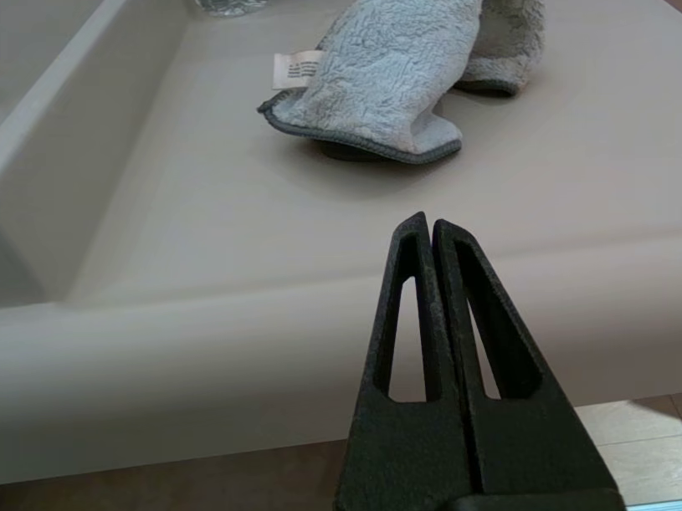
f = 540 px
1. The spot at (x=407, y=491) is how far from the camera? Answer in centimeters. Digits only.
6.8
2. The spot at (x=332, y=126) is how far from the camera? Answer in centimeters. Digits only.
25.3
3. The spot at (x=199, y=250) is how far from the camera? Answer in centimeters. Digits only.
24.8
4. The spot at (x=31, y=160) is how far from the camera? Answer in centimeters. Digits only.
23.1
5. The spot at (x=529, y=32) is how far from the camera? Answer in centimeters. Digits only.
31.0
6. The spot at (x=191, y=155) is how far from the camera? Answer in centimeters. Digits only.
30.6
